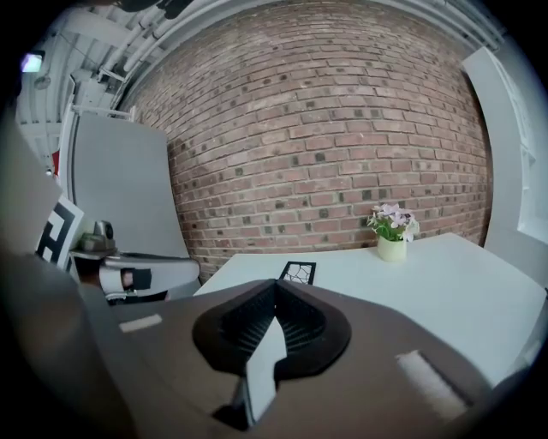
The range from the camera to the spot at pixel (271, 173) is 53.2 centimetres.
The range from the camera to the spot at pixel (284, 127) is 47.6 centimetres.
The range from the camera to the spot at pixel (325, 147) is 45.9 centimetres.
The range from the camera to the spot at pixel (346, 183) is 47.6 centimetres.
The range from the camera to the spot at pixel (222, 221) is 64.5 centimetres.
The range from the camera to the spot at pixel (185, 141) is 58.5 centimetres.
